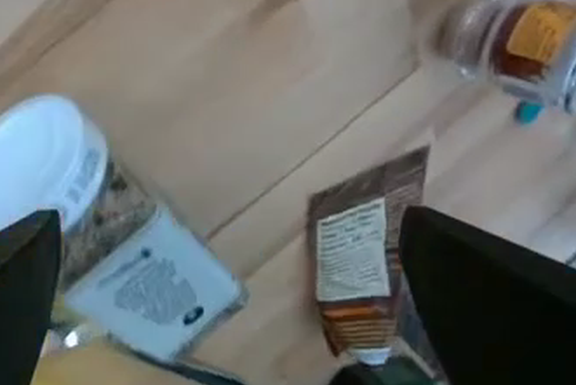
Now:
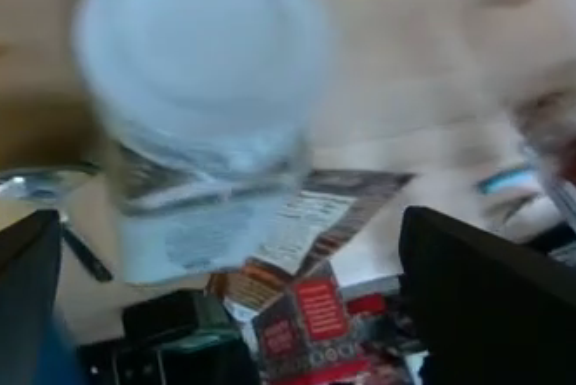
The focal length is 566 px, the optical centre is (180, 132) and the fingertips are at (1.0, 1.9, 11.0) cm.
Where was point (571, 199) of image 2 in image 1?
[527, 90]
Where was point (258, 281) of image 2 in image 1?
[363, 319]
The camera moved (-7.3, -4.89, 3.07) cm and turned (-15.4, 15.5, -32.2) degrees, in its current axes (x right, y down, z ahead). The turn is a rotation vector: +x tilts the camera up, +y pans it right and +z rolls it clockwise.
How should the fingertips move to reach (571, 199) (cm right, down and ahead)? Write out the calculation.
Same point in image 1: (527, 90)
Lens distortion: small
Without the rotation = (527, 90) rotated by (15.4, -15.5, 32.2) degrees = (364, 89)
Parallax in x = 364 - 571 = -207 px
Pixels from centre = 364 - 180 = 184 px
Depth = (focal length * move right - pixels from centre * move ahead) / parallax = (566 * (-7.3) - 184 * 3.07) / (-207) = (-4131.8 - 564.88) / (-207) = -4696.68 / (-207) = 22.7 cm
Right of the camera ≈ 15.9 cm
Down from the camera ≈ 2.7 cm
From the fingertips = (right, down, depth) - fingertips = (15.9, 2.7, 22.7) - (1.0, 1.9, 11.0) = (14.9, 0.8, 11.7) cm
Would closing now pinch that exact spot? no
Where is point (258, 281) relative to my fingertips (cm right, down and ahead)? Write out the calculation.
Same point in image 1: (363, 319)
Lens distortion: small
Without the rotation = (363, 319) rotated by (15.4, -15.5, 32.2) degrees = (129, 186)
Parallax in x = 129 - 258 = -129 px
Pixels from centre = 129 - 180 = -51 px
Depth = (focal length * move right - pixels from centre * move ahead) / parallax = (566 * (-7.3) - (-51) * 3.07) / (-129) = (-4131.8 - (-156.57)) / (-129) = -3975.23 / (-129) = 30.8 cm
Right of the camera = (x - centre x) * depth / focal length = (258 - 180) * 30.8 / 566 = 4.2 cm
Down from the camera = (y - centre y) * depth / focal length = (281 - 132) * 30.8 / 566 = 8.1 cm
From the fingertips = (right, down, depth) - fingertips = (4.2, 8.1, 30.8) - (1.0, 1.9, 11.0) = (3.2, 6.2, 19.8) cm
Would closing now pinch that exact spot? no
